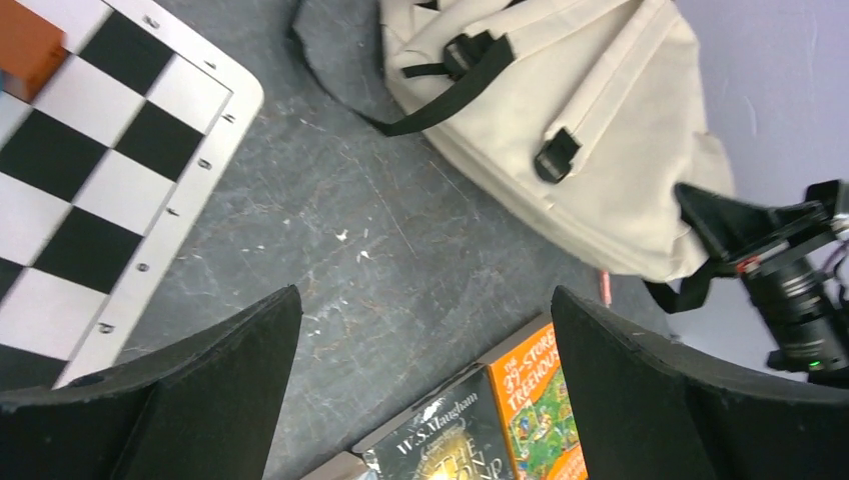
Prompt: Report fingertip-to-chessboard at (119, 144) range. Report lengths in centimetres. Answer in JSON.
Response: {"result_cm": 21.5}

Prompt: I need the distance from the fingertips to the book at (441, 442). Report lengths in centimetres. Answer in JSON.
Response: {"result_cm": 26.9}

